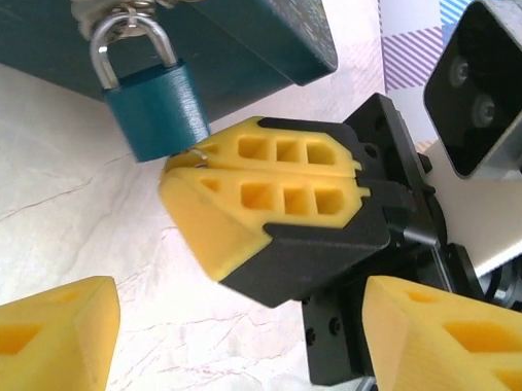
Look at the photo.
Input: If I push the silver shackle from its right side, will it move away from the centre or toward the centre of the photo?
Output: away from the centre
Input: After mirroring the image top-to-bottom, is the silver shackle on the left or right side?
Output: left
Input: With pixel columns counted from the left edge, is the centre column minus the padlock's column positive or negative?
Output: positive
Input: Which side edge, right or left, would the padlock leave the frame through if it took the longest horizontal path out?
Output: right
